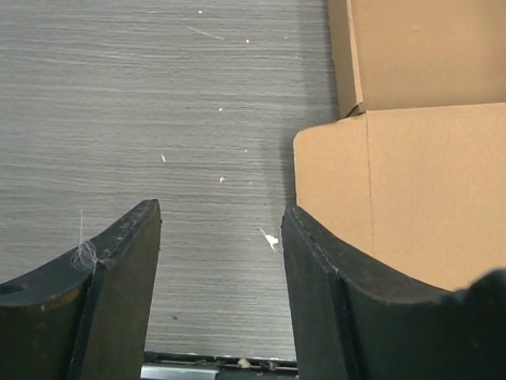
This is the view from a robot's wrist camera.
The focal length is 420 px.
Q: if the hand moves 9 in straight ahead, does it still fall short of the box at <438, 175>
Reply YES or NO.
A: NO.
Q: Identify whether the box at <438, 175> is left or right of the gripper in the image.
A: right
